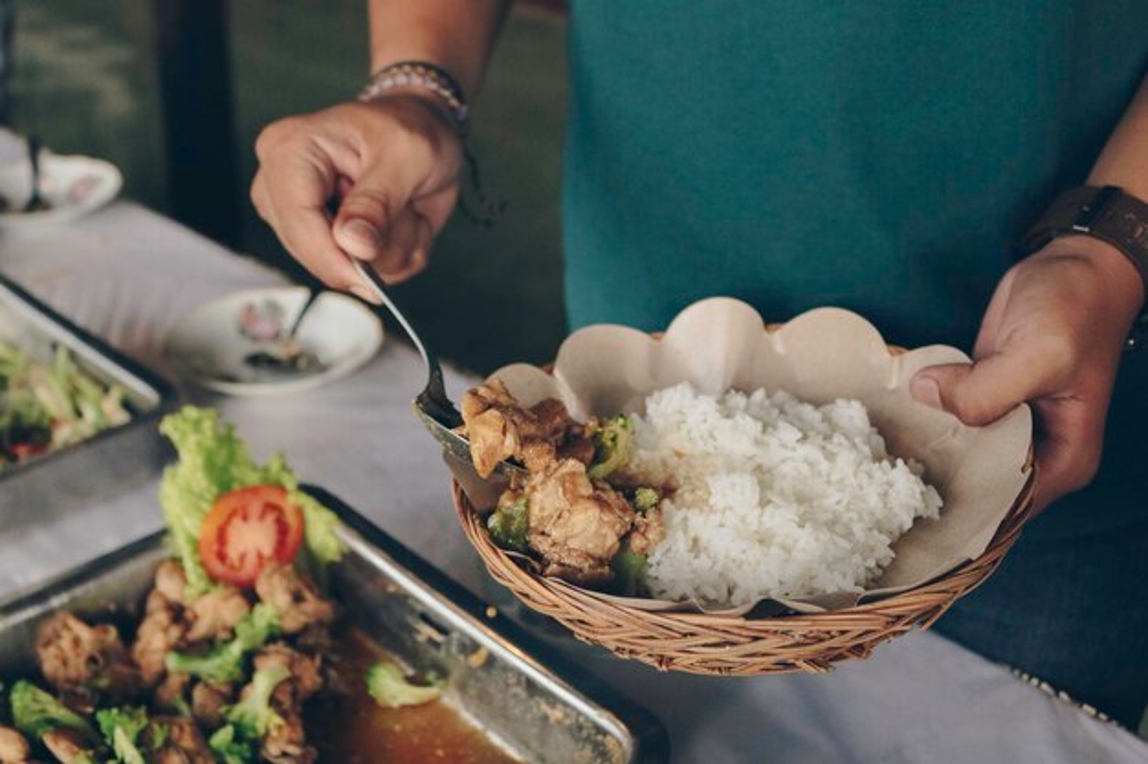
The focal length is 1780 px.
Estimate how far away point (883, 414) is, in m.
0.845
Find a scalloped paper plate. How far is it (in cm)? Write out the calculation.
Location: (816, 380)
Edge pixels: (503, 369), (1026, 479)
Size in pixels = sqrt((1026 - 503)**2 + (479 - 369)**2) = 534 px
Real size ~ 25.4 cm
Distance = focal length * real size / size in pixels = 1780 * 25.4 / 534 = 84.7 cm
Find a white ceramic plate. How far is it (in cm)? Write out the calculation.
Location: (268, 312)
Edge pixels: (164, 349), (382, 330)
Size in pixels = sqrt((382 - 164)**2 + (349 - 330)**2) = 219 px
Real size ~ 13.7 cm
Distance = focal length * real size / size in pixels = 1780 * 13.7 / 219 = 111.4 cm
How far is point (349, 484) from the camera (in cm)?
98.9
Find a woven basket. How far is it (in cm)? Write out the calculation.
Location: (739, 634)
Edge pixels: (503, 585), (998, 563)
Size in pixels = sqrt((998 - 503)**2 + (585 - 563)**2) = 495 px
Real size ~ 19.5 cm
Distance = focal length * real size / size in pixels = 1780 * 19.5 / 495 = 70.1 cm
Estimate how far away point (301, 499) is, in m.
0.880
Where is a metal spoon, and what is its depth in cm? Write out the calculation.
Location: (435, 389)
Edge pixels: (354, 259), (499, 473)
Size in pixels = sqrt((499 - 354)**2 + (473 - 259)**2) = 258 px
Real size ~ 11.6 cm
Distance = focal length * real size / size in pixels = 1780 * 11.6 / 258 = 80.0 cm
